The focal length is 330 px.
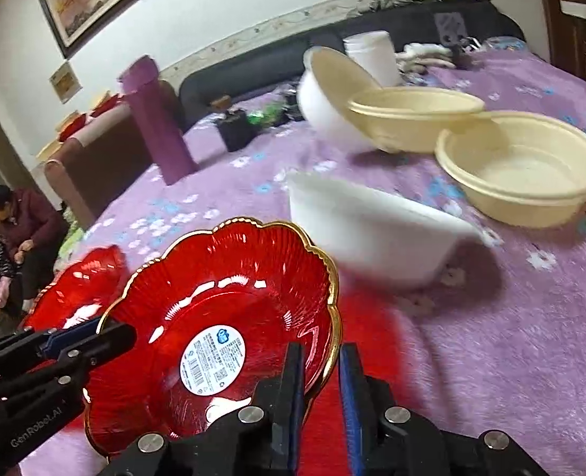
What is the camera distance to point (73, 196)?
128.5 centimetres

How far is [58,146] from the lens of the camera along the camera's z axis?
1.22 metres

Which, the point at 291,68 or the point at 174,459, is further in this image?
the point at 291,68

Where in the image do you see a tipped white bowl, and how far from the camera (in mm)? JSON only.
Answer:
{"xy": [327, 96], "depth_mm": 288}

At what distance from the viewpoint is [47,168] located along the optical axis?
118.4 centimetres

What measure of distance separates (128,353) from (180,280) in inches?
2.39

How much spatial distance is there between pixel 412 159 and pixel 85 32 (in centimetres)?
256.4

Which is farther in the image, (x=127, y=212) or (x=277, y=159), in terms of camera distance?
(x=127, y=212)

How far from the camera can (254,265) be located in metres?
0.20

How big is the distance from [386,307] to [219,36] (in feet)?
6.52

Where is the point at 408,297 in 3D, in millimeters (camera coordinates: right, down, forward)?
(74, 38, 198)

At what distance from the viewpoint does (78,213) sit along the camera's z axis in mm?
1357

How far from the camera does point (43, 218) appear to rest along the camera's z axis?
1679 mm

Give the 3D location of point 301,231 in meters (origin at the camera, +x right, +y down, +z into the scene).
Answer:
(0.004, -0.004, 0.173)

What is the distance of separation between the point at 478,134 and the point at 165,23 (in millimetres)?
2108

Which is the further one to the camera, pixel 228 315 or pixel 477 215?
pixel 477 215

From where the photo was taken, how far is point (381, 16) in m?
1.29

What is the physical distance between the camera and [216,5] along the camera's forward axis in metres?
1.52
